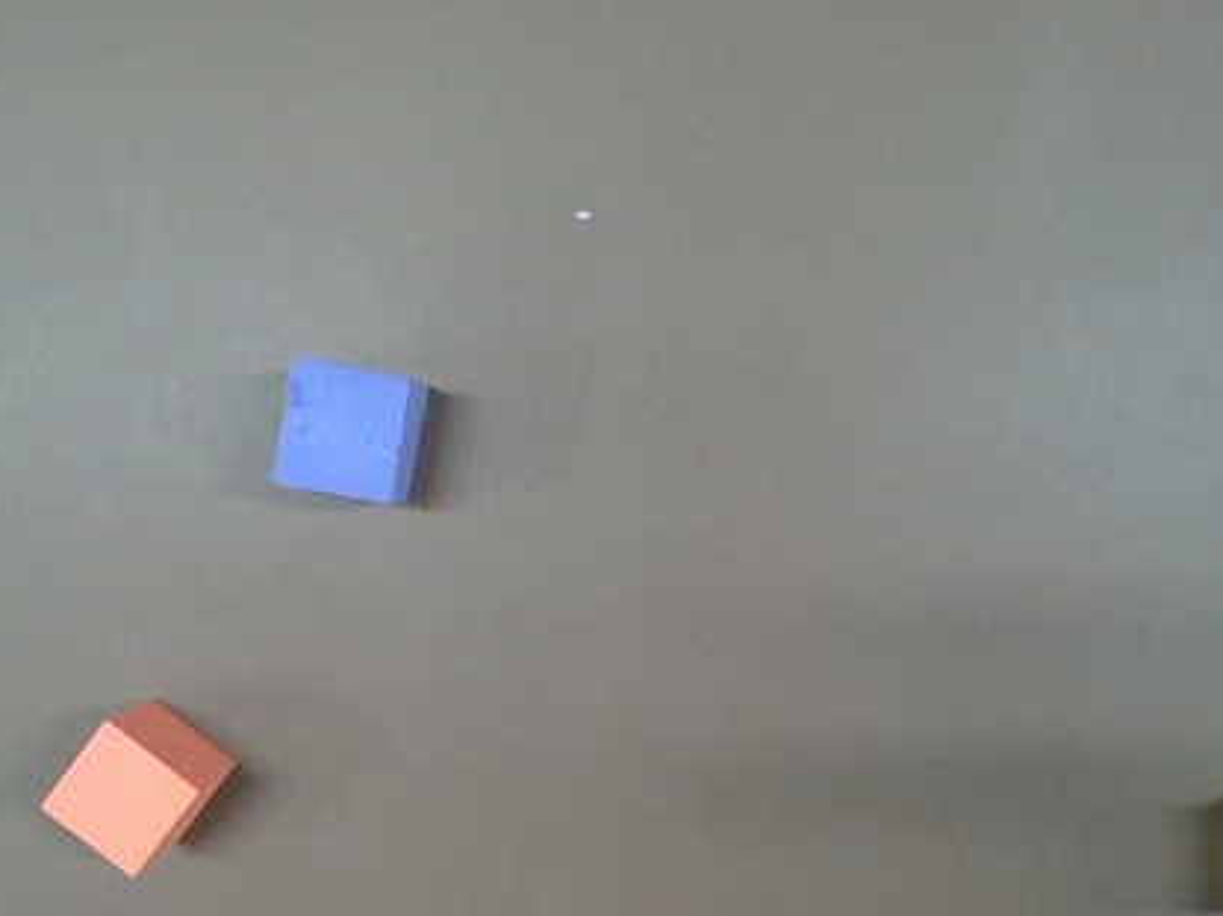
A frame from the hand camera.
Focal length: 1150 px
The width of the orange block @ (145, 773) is 63mm.
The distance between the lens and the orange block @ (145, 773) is 571mm.
